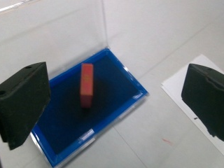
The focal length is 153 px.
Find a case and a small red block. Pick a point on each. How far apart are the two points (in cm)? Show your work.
Case: pixel (62, 129), depth ≈ 15.9 cm
Small red block: pixel (87, 85), depth ≈ 14.5 cm
Offset across the image ≈ 5.4 cm
Depth offset = 15.9 - 14.5 = 1.4 cm
Distance = √(offset across the image² + depth offset²) = √(5.4² + 1.4²) = 5.6 cm
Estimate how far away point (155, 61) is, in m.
0.231
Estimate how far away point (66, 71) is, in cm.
18.3
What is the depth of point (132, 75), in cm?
21.5
